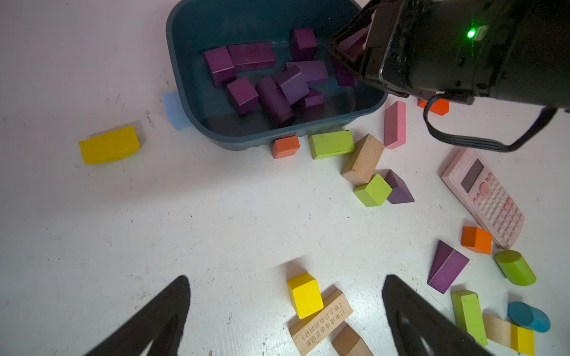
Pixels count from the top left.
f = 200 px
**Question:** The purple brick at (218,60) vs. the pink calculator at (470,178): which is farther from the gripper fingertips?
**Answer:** pink calculator

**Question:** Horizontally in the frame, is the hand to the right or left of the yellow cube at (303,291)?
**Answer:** left

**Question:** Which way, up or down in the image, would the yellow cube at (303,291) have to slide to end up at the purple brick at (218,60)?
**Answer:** up

